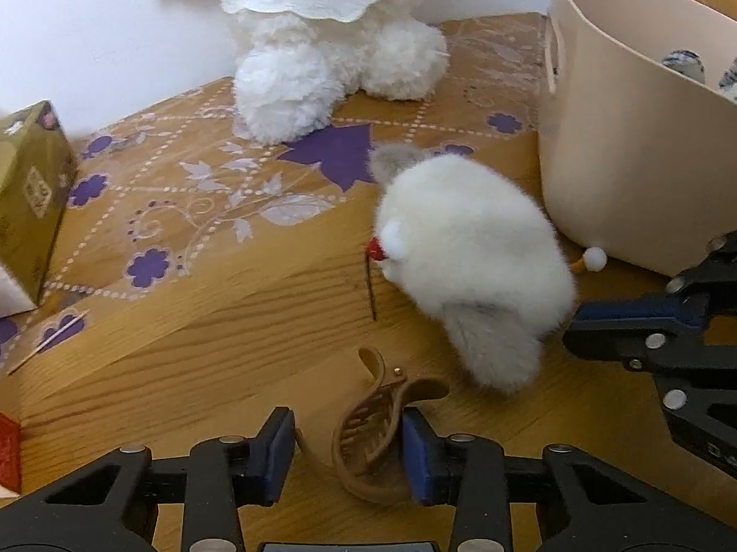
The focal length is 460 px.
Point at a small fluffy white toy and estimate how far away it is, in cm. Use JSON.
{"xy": [471, 271], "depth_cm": 16.9}
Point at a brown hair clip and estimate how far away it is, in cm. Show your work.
Pixel: (380, 435)
Edges: (360, 499), (404, 370)
Apparent size = √((404 - 360)² + (499 - 370)²) = 136 px
Physical size ≈ 4.6 cm
Depth = focal length · physical size / apparent size = 460 · 4.6 / 136 = 15.6 cm
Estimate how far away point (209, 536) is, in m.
0.065
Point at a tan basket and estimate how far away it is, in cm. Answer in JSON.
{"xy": [641, 180], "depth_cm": 16.0}
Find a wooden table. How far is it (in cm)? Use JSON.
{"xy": [203, 338], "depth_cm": 20.4}
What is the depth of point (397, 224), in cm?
17.7
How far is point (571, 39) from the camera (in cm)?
15.6
